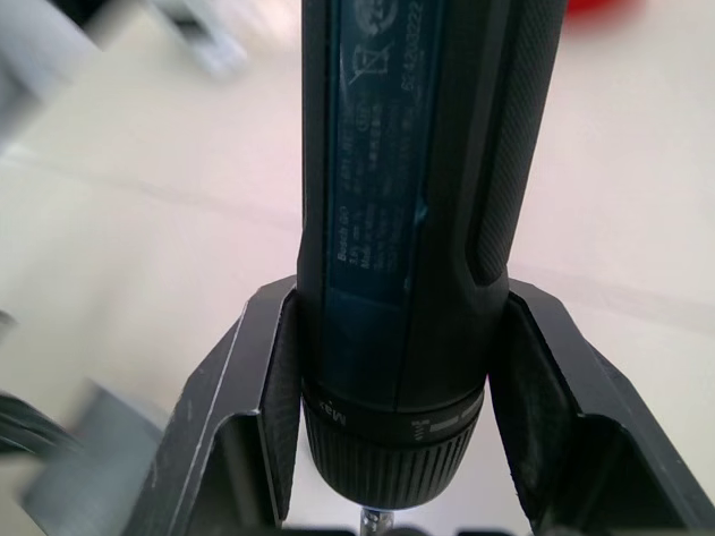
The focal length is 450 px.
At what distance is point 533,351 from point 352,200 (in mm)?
36

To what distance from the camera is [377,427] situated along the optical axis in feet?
0.257

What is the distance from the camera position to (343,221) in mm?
63

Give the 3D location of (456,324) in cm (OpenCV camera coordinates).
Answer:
(1.5, 0.9, 6.8)

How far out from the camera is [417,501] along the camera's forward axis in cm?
9.3

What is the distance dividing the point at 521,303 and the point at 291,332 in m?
0.040

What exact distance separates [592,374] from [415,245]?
0.031 m

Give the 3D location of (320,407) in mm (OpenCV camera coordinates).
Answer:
(-7, 27, 84)

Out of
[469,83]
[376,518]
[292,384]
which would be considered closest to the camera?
[469,83]

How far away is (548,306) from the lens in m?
0.075

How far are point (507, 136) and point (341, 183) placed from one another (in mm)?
23

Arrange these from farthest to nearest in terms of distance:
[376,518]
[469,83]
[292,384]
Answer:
[376,518] → [292,384] → [469,83]

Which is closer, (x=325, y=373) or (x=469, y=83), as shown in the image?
(x=469, y=83)

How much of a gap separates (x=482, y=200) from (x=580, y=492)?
0.043m

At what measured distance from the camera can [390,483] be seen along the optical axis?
0.283 feet

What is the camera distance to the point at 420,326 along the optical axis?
6.7 cm

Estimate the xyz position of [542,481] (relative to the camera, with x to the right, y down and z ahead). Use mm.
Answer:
(27, 31, 64)

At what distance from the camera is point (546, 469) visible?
6.3 centimetres

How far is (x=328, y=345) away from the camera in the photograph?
0.074 metres

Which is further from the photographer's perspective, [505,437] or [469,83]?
[505,437]

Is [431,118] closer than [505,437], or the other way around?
[431,118]

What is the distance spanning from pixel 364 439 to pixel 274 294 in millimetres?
31

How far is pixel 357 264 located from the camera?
0.065 meters
